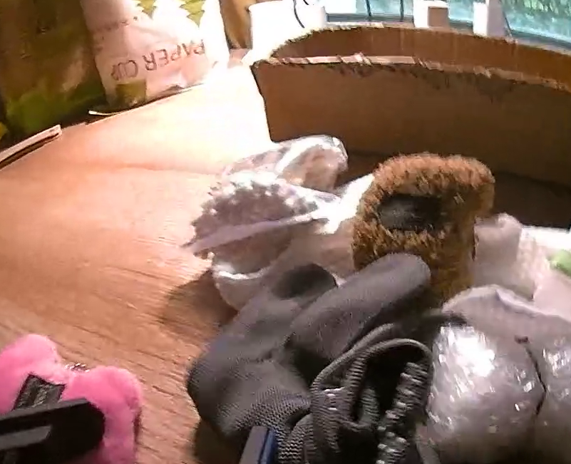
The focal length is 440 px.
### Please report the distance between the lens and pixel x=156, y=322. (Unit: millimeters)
195 millimeters or so.

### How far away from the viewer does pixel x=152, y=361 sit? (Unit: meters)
Approximately 0.177 meters.

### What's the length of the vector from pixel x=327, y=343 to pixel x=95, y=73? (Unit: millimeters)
Looks like 469 millimeters.

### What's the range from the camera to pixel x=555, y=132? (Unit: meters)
I'd say 0.216 meters.

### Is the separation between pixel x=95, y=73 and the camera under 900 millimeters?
Yes

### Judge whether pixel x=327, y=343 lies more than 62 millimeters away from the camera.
Yes

